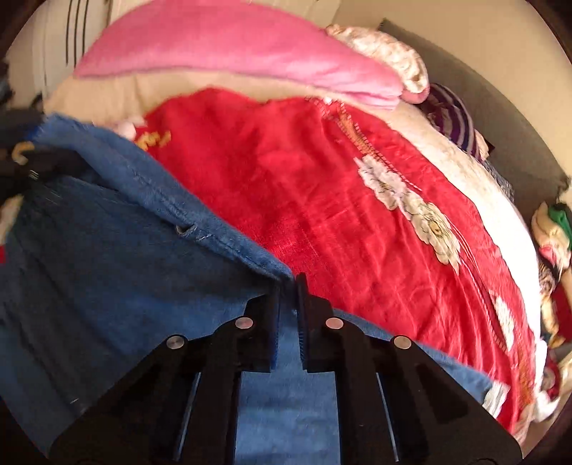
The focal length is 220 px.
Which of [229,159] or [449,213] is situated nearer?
[229,159]

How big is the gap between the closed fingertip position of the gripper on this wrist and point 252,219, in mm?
64

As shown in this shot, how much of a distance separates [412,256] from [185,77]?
502 mm

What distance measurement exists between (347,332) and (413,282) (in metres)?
0.149

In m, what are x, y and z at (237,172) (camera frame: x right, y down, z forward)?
(-0.043, -0.050, 0.188)

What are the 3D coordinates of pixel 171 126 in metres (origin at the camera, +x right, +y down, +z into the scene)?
(-0.126, -0.113, 0.203)

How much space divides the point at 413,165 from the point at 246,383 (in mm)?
418

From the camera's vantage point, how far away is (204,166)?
0.185 meters

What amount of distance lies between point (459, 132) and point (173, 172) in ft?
4.454

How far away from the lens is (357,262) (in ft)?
0.568

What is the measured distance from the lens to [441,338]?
0.500 ft

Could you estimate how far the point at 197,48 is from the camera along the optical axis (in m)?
0.346

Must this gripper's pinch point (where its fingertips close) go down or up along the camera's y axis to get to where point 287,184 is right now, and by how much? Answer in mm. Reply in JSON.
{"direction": "up", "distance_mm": 75}

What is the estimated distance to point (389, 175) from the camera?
293mm

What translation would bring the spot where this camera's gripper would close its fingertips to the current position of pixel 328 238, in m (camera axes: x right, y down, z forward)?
(0.033, -0.029, 0.046)

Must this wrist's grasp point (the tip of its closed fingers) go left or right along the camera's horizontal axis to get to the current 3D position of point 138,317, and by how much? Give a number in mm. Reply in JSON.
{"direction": "left", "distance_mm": 82}

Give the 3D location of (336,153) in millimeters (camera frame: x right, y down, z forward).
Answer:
(64, -95, 264)

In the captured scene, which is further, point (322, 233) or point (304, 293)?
point (322, 233)

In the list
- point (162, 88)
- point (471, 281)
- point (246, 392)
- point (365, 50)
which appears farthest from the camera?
point (365, 50)

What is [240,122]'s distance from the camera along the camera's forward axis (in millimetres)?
216

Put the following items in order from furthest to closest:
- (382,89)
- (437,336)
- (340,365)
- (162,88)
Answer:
1. (382,89)
2. (162,88)
3. (437,336)
4. (340,365)

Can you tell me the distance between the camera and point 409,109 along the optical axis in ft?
2.892

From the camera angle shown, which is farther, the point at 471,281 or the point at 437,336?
the point at 471,281

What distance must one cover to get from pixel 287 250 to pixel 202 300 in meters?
0.072

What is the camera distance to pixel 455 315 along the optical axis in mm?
174

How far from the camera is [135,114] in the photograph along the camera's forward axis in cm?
23.3

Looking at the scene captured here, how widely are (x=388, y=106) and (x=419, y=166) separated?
0.442 metres
